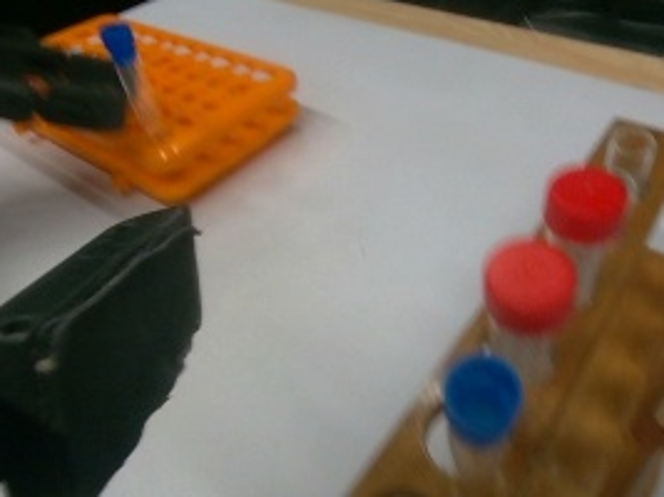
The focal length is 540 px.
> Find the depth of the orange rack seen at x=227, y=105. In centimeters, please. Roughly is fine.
36
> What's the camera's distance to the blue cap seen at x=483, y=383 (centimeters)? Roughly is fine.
11
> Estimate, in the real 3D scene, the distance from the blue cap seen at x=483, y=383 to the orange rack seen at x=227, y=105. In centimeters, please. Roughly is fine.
29
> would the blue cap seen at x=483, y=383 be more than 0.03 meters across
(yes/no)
no
